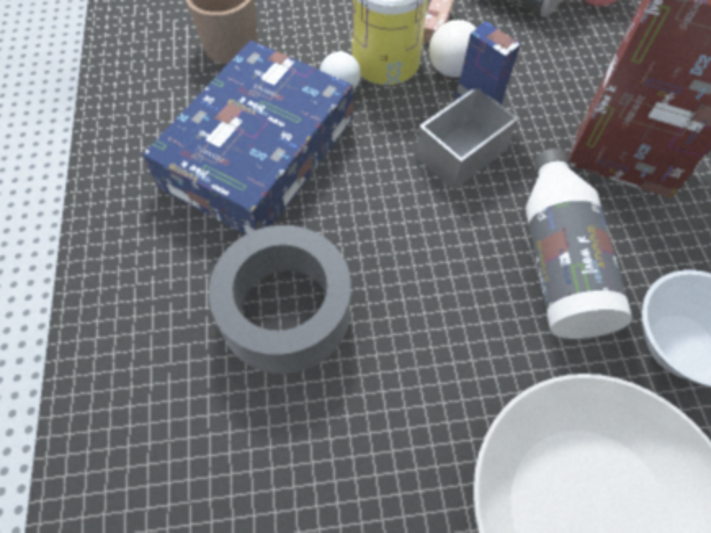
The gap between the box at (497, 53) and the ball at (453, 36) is 1.1 cm.
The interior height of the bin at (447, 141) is 4.6 cm.
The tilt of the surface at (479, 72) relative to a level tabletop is 90°.
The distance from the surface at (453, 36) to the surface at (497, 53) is 8.3 cm.
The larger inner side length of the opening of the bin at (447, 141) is 7.3 cm.
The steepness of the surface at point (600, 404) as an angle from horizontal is 43°.
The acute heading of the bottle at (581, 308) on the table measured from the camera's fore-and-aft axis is 3°.
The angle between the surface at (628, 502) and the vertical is 90°.
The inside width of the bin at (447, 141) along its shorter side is 5.0 cm.
